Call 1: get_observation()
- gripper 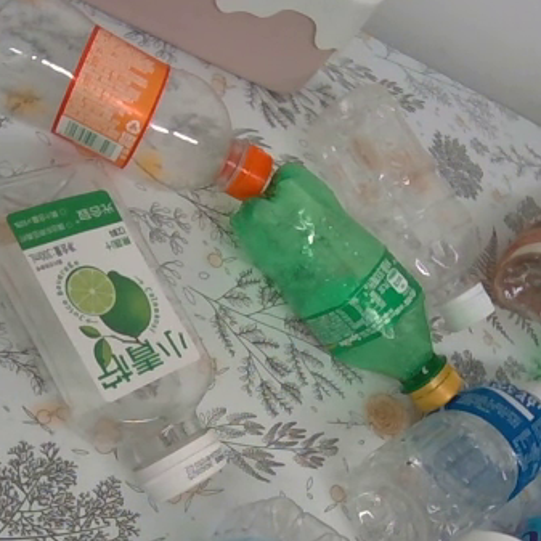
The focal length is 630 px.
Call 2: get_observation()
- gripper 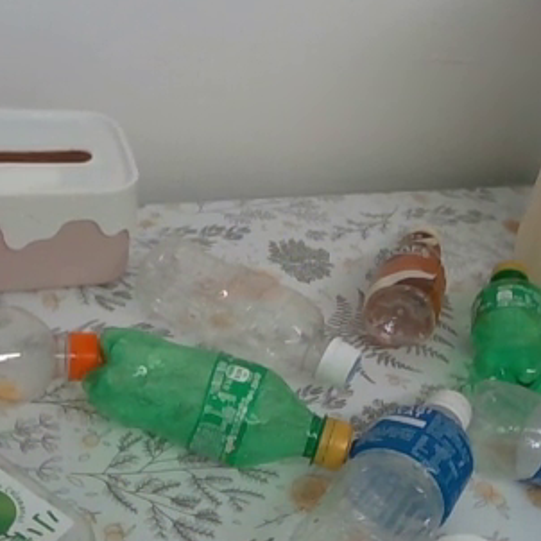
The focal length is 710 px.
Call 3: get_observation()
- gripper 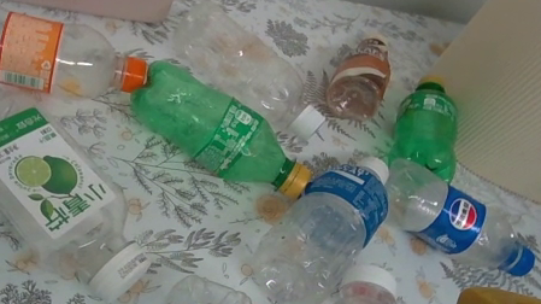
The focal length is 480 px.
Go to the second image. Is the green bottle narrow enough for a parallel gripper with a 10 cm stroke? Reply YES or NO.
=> YES
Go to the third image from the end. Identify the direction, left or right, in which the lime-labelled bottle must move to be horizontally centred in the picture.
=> right
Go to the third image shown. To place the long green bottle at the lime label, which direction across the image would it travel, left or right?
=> left
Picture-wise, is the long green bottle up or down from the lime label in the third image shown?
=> up
